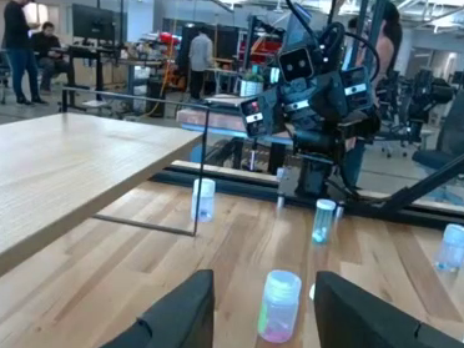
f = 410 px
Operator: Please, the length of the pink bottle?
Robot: ~6.9 cm
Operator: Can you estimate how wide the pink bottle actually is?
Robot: ~3.3 cm
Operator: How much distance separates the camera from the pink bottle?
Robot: ~36.0 cm
